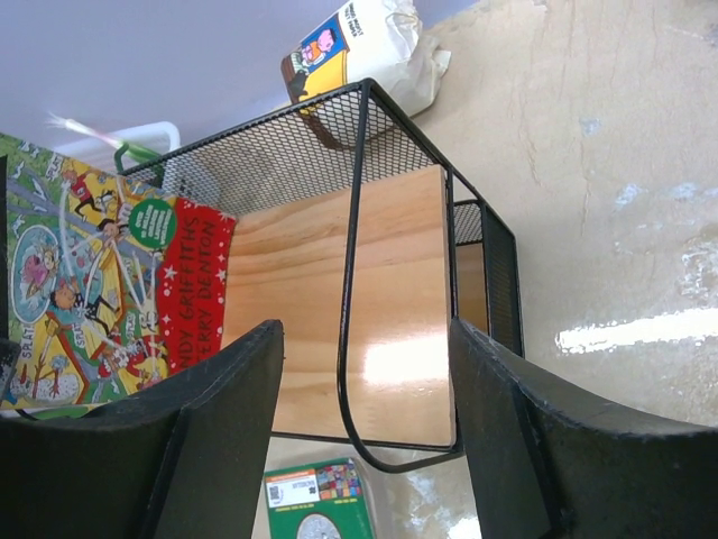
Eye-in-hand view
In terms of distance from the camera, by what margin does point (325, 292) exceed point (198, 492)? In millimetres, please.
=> 197
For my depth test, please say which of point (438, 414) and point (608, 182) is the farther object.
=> point (608, 182)
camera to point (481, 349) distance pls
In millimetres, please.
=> 110
